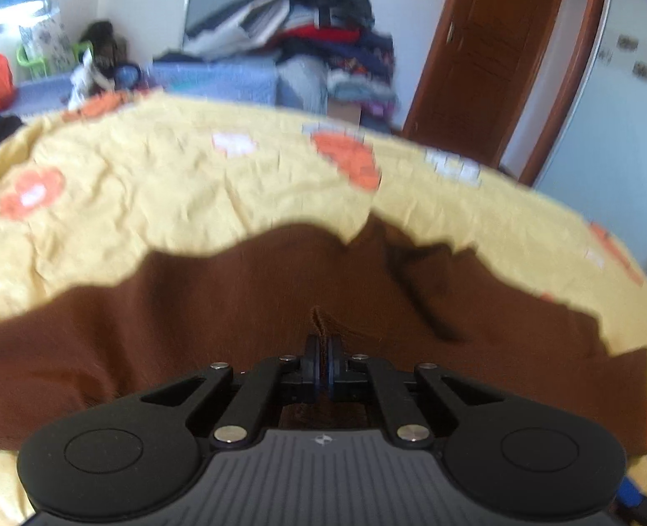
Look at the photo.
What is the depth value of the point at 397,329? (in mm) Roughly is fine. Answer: 197 mm
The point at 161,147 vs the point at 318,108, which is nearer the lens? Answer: the point at 161,147
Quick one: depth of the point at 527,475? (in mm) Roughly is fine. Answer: 39 mm
